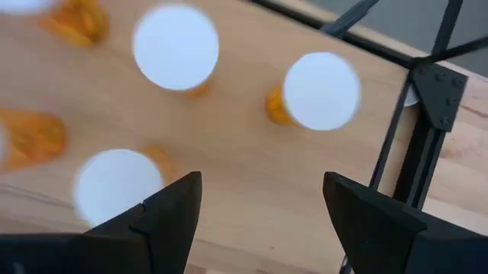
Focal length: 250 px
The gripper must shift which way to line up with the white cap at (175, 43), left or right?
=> left
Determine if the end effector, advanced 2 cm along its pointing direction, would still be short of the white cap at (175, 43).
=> yes
